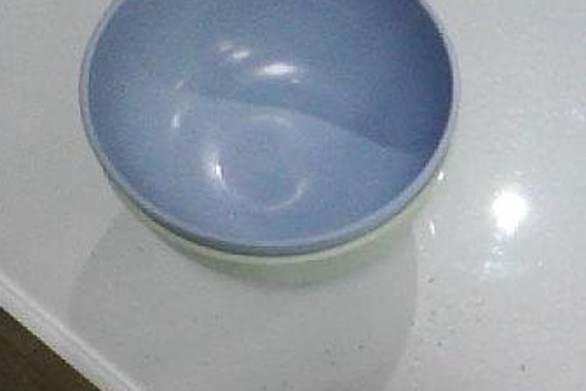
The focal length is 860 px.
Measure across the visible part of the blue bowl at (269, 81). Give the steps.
True size ≈ 13.3 cm
Edge pixels: (81, 96), (456, 96)
Size in the image = 456 − 81 = 375 px
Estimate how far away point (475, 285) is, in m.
0.359
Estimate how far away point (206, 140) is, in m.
0.355
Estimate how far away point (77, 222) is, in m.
0.364
